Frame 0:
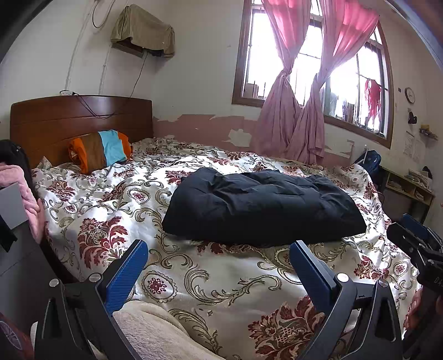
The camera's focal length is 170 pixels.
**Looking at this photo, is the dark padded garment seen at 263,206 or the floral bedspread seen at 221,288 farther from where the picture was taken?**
dark padded garment

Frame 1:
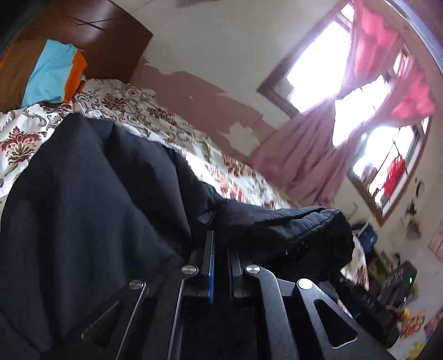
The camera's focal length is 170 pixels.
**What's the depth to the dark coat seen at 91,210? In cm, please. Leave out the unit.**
10.3

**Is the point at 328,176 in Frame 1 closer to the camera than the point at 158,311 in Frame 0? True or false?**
False.

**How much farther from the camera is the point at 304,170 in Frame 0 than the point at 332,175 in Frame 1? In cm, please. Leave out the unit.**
17.0

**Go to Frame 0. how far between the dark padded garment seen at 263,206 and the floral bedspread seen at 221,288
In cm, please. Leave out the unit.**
19.0

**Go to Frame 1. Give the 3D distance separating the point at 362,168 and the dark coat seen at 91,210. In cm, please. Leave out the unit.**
158.2

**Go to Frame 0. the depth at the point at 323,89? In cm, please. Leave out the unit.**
113.9

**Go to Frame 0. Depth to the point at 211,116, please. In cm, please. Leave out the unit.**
153.4

